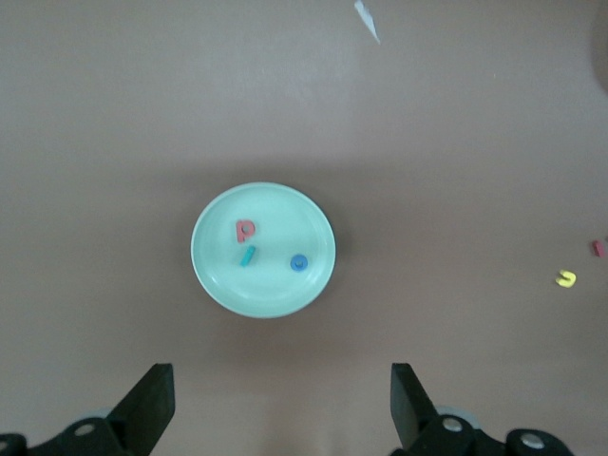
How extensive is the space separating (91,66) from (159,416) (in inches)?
18.23

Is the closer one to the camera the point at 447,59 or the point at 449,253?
the point at 447,59

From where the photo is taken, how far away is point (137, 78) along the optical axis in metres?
0.455

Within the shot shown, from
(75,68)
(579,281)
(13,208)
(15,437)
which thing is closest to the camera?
(15,437)

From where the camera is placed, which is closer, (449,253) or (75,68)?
(75,68)

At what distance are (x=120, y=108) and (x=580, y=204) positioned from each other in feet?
2.166

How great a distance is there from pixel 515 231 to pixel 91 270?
0.626 metres

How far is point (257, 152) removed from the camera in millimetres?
492

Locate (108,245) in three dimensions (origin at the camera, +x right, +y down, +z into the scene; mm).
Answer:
(-280, 19, 518)

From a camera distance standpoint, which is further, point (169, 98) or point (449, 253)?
point (449, 253)

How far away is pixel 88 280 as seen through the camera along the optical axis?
1.744 ft

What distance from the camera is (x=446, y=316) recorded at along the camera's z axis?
0.587m

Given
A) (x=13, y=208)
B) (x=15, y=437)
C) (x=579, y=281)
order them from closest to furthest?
(x=15, y=437), (x=13, y=208), (x=579, y=281)

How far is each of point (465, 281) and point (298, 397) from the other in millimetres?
332

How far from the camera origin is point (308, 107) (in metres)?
0.478

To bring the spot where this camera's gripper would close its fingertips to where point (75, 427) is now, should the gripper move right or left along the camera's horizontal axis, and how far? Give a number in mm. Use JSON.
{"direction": "left", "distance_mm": 55}

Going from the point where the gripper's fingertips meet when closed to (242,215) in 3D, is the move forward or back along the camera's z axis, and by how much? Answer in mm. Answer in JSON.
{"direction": "forward", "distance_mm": 346}

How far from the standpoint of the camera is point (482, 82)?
482mm

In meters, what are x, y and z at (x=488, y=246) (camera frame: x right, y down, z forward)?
(0.275, 0.022, 0.555)

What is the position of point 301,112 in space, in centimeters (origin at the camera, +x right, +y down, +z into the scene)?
(-0.7, -15.6, 48.0)

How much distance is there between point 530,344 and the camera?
61.5cm

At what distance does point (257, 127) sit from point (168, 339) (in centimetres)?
35.0

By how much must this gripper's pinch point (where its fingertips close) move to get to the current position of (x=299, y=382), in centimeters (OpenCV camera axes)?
(-0.2, 18.7, 44.4)

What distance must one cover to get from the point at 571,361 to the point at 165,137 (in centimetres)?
74.7

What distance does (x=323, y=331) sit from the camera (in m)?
0.581

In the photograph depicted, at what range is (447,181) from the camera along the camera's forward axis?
1.706 feet

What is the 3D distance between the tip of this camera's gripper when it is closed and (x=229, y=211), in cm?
36.6
